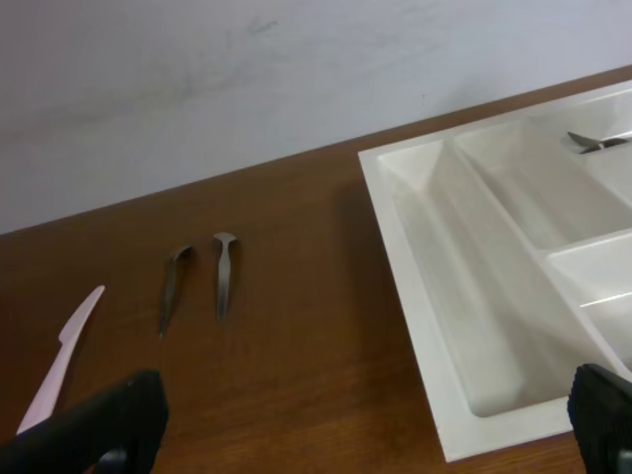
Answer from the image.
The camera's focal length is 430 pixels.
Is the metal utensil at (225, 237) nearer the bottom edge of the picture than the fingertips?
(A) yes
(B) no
B
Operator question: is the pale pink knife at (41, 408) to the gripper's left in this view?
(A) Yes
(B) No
A
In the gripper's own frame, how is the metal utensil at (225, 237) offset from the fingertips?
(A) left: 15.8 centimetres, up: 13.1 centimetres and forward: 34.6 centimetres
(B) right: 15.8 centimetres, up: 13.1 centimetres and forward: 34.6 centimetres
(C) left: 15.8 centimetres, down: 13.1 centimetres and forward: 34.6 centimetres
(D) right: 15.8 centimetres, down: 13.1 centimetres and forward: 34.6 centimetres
C
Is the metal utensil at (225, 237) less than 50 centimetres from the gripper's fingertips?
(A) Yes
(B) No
A
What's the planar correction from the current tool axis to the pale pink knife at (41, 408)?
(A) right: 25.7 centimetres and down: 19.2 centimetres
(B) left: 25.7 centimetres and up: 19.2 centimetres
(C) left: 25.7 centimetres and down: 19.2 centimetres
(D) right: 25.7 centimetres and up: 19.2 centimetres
C
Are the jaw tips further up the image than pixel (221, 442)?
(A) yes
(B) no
A
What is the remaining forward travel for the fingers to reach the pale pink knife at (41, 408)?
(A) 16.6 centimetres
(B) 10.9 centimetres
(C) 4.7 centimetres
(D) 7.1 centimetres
A
